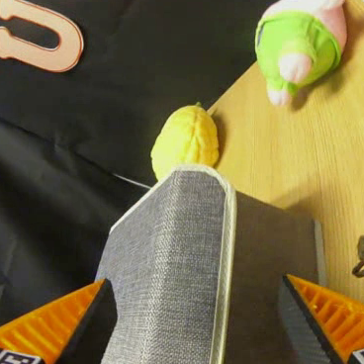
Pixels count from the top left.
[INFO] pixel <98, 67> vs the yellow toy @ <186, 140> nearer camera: yellow toy @ <186, 140>
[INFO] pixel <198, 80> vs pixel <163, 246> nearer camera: pixel <163, 246>
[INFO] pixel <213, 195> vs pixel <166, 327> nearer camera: pixel <166, 327>
